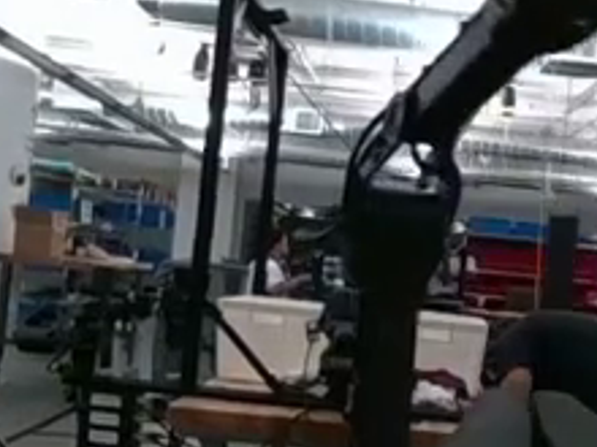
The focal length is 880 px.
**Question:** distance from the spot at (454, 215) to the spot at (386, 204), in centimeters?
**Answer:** Around 6.0 cm, point to point.

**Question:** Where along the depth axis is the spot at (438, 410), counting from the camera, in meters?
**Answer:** About 1.957 m from the camera.

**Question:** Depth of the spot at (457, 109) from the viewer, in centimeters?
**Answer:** 63.9 cm.

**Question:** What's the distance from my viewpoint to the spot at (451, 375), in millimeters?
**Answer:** About 2173 mm.

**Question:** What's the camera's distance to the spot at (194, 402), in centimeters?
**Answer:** Close to 198.5 cm.

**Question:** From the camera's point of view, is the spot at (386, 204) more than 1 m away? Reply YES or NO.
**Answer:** NO

